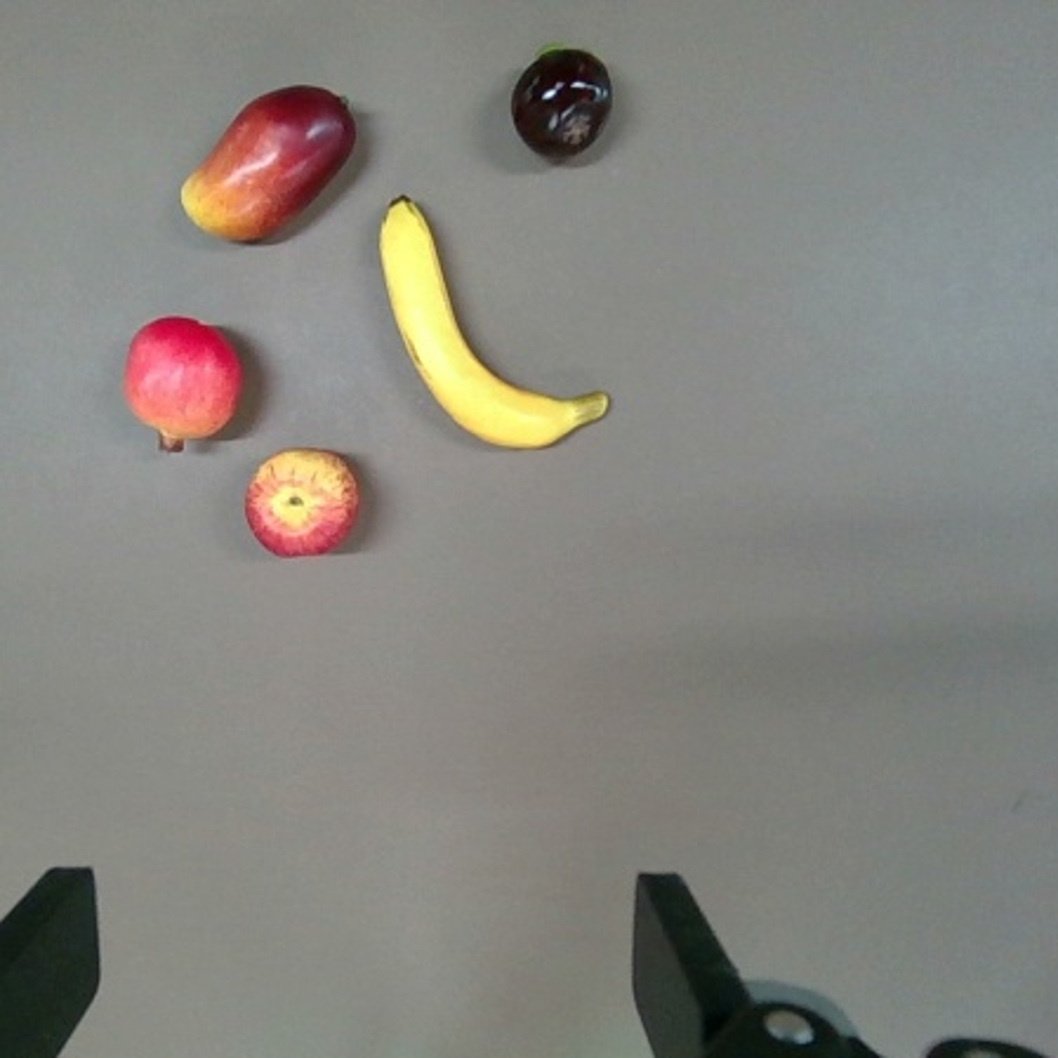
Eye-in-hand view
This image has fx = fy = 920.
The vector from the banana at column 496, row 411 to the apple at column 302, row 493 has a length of 134 millimeters.
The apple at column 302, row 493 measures 72 millimeters across.
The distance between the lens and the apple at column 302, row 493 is 582 millimeters.
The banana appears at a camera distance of 587 millimeters.
